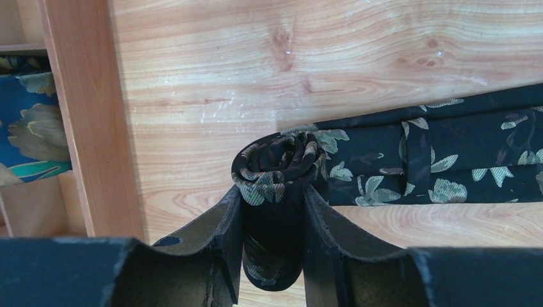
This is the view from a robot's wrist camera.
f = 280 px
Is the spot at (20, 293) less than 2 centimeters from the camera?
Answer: No
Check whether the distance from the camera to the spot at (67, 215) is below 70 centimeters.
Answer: Yes
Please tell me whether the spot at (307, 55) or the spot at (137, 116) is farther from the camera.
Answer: The spot at (137, 116)
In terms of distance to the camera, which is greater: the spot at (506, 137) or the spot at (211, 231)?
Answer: The spot at (506, 137)
